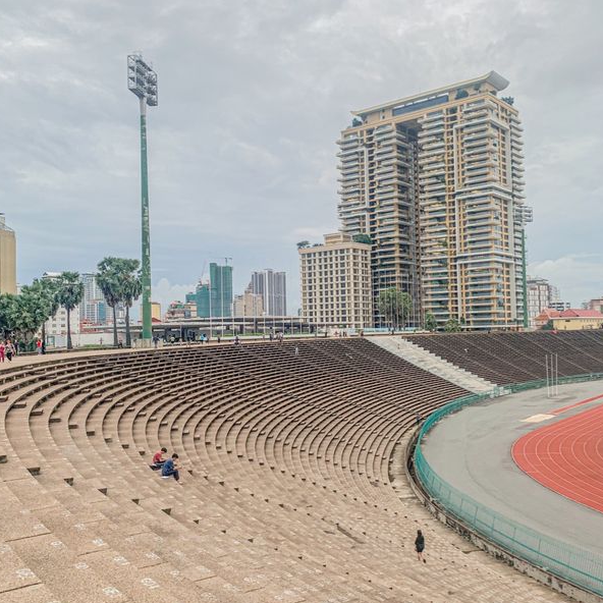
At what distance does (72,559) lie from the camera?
740 centimetres

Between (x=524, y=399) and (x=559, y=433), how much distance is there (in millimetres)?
16477

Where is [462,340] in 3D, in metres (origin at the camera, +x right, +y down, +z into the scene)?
(23.55, 5.78, 77.76)

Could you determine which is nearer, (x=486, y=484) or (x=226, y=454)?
(x=226, y=454)

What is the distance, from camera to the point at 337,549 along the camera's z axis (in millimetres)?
14603

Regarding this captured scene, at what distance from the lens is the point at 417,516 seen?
2229 cm

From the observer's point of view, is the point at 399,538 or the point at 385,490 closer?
the point at 399,538

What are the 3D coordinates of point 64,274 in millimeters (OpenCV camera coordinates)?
(-27976, -3145, 62789)

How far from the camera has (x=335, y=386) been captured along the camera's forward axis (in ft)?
141

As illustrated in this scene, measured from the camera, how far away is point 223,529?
1221cm

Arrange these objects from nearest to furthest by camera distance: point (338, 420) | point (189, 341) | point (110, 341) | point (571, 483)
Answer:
point (571, 483), point (338, 420), point (189, 341), point (110, 341)

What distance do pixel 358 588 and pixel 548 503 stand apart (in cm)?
1838

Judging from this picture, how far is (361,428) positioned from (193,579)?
28606 mm

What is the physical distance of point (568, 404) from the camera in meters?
53.3

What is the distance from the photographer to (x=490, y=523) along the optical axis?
21764 mm

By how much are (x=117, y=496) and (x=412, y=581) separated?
763 centimetres

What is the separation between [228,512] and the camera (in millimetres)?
14326

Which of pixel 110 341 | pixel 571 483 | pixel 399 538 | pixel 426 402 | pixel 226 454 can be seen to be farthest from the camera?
pixel 110 341

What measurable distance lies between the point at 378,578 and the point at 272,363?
1236 inches

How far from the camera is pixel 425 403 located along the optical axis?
1886 inches

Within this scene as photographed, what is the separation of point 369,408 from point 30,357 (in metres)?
24.4

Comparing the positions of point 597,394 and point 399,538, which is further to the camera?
point 597,394

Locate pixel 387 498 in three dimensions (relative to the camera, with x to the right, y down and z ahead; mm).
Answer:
(3881, 8905, 23932)
